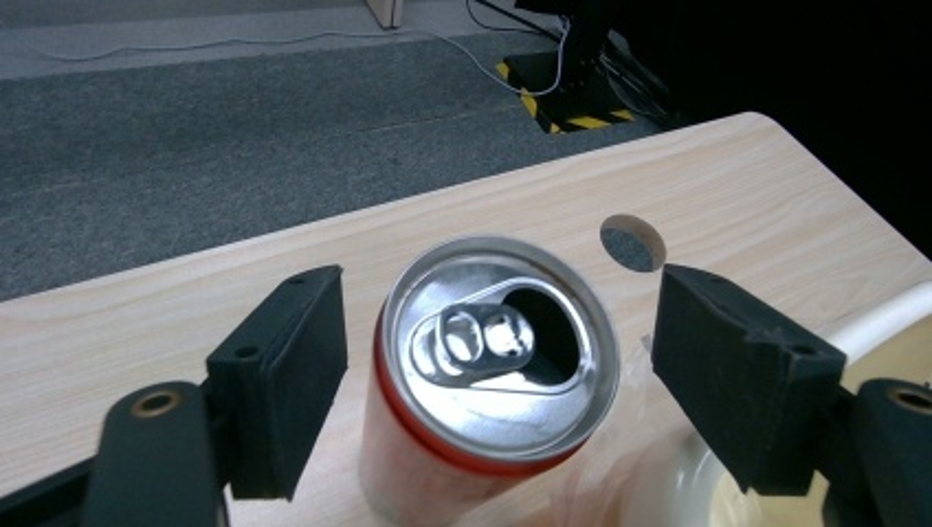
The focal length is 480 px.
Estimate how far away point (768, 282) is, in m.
0.338
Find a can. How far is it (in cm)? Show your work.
Pixel: (495, 361)
Edges: (372, 371), (612, 400)
Size in pixels = √((612 - 372)² + (400 - 371)²) = 242 px
True size ≈ 5.3 cm
Depth = focal length × true size / size in pixels = 480 × 5.3 / 242 = 10.5 cm
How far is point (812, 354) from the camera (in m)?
0.067
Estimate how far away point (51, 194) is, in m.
0.957
